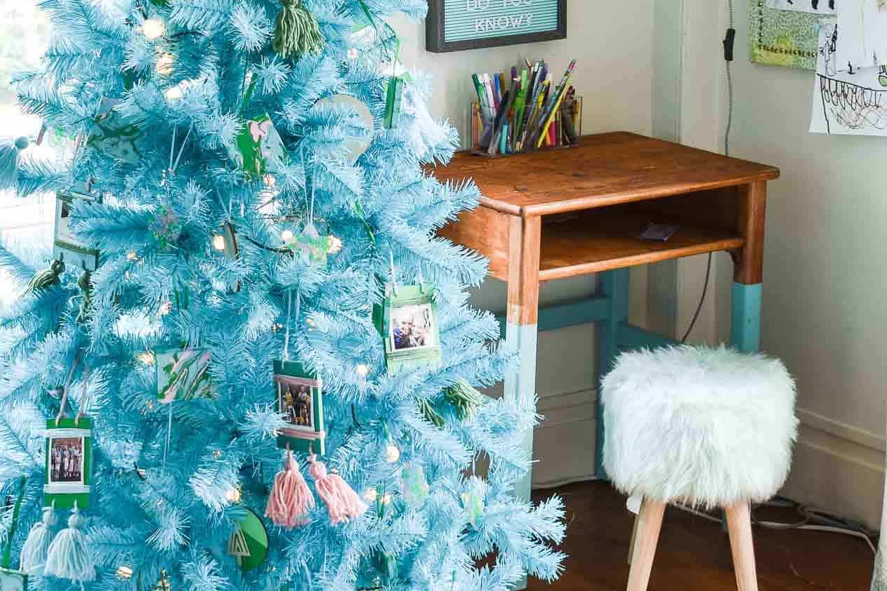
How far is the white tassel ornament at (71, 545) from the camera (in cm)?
251.0
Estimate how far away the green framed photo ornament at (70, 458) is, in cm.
253.7
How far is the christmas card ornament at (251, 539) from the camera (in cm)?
255.5
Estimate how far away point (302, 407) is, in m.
2.539
